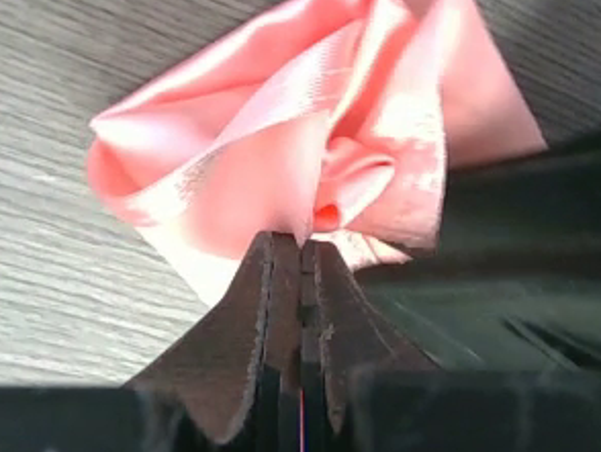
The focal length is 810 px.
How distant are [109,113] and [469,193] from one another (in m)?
0.077

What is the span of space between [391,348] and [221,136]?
0.221 feet

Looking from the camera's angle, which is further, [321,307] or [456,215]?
[456,215]

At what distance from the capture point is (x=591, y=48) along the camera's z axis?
0.185m

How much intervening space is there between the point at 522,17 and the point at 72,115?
101 mm

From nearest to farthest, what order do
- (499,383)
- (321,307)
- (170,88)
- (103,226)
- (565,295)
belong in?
(499,383), (321,307), (565,295), (170,88), (103,226)

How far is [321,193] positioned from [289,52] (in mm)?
29

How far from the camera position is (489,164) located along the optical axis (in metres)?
0.173

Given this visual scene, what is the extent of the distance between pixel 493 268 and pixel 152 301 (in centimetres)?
8.8

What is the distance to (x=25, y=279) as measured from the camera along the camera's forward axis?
185 millimetres

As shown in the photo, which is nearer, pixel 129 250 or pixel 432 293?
pixel 432 293

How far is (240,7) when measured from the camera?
16.2 centimetres

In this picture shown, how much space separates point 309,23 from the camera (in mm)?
155

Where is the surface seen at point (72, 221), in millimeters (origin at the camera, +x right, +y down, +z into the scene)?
(-51, -1, 180)

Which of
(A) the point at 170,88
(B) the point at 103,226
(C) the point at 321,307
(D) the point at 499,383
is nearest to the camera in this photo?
(D) the point at 499,383

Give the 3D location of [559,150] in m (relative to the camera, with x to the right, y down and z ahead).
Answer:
(0.054, -0.016, 0.167)

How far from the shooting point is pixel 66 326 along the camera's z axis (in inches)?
7.65

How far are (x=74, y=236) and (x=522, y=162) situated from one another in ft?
0.327

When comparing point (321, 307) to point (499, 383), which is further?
point (321, 307)

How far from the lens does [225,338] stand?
99 mm

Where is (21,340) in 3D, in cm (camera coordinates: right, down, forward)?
(-6.6, 2.7, 19.4)

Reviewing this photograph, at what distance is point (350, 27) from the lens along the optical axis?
149 mm

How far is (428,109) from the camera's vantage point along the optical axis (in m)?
0.154
